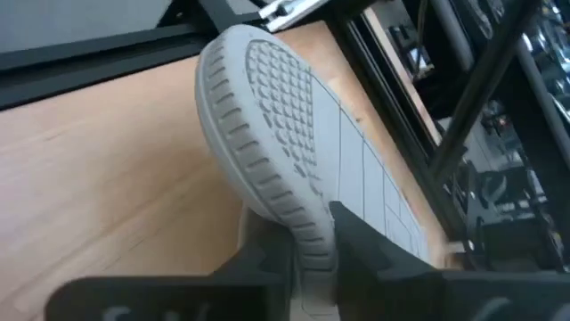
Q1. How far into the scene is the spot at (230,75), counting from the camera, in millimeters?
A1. ~80 mm

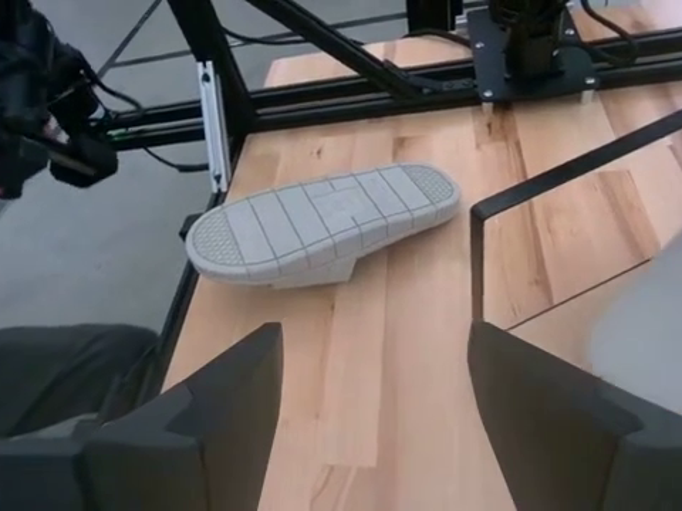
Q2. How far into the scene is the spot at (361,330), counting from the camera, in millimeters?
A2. ~398 mm

